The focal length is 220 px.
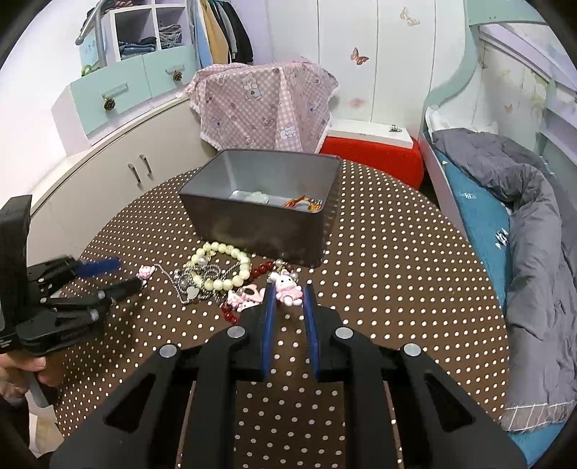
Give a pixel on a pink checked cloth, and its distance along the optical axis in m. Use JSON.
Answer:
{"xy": [267, 108], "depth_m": 0.857}

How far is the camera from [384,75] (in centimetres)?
110.3

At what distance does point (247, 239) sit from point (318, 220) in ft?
0.249

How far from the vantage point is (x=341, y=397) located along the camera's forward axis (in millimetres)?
123

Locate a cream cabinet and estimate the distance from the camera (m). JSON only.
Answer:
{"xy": [119, 173], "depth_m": 0.621}

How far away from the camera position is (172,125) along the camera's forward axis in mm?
811

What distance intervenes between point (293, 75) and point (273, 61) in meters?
0.636

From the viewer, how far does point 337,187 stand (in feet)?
0.700

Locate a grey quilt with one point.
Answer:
[534,231]

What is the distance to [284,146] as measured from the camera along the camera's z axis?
0.892 meters

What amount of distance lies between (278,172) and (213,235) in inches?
4.03

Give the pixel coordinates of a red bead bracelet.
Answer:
(260, 269)

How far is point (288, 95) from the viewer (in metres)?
0.784

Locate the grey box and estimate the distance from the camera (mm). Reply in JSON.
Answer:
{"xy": [260, 220], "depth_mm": 182}

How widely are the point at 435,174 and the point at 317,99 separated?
30.99 inches

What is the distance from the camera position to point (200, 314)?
0.178 metres

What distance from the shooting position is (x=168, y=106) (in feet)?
2.484

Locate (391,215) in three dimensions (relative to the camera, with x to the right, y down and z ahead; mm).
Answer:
(124, -24, 246)

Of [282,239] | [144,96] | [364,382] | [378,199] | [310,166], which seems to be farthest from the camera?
[144,96]

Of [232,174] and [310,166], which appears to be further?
[232,174]

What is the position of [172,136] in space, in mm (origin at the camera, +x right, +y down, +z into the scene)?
(-515, -442, 832)

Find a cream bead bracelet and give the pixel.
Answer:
(220, 267)

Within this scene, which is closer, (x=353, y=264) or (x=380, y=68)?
(x=353, y=264)
